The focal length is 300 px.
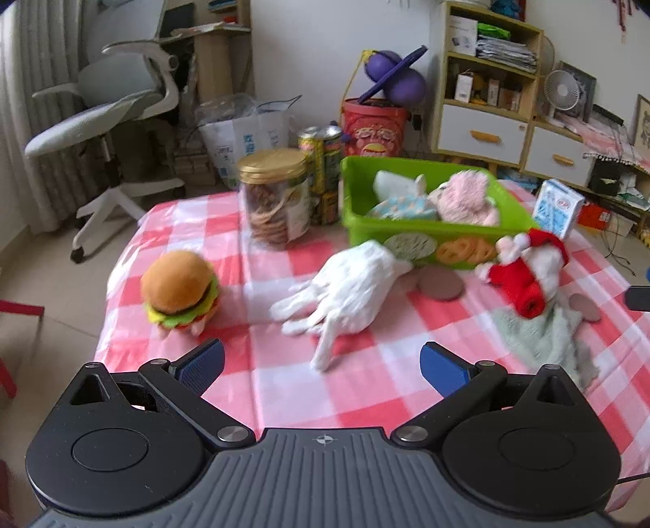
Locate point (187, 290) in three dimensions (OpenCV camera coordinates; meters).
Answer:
(-0.116, 0.014, 0.241)

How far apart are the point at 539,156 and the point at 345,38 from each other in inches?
37.32

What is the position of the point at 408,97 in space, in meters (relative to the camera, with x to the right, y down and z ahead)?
(0.313, -0.655, 0.957)

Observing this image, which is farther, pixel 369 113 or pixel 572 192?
pixel 369 113

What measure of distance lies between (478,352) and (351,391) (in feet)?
0.419

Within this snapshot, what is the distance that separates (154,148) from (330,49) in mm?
1129

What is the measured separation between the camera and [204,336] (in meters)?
0.275

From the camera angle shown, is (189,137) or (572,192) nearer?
(572,192)

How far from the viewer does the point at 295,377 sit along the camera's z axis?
244mm

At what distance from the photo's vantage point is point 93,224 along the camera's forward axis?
35.56 inches

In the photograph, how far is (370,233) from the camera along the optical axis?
0.314 metres

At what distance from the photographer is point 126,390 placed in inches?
3.05

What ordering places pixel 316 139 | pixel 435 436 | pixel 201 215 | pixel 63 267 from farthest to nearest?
pixel 63 267
pixel 201 215
pixel 316 139
pixel 435 436

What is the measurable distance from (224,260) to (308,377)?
19.1cm

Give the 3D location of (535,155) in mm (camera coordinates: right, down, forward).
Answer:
(854, -482, 943)

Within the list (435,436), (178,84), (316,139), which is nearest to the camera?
(435,436)

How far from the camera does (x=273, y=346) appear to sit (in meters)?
0.268

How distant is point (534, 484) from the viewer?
0.119ft

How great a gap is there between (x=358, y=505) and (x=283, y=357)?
9.02 inches

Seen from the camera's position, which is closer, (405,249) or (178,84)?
(405,249)

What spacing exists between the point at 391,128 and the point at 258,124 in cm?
50.3

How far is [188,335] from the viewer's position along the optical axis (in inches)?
10.82

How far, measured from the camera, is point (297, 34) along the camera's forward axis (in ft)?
3.350
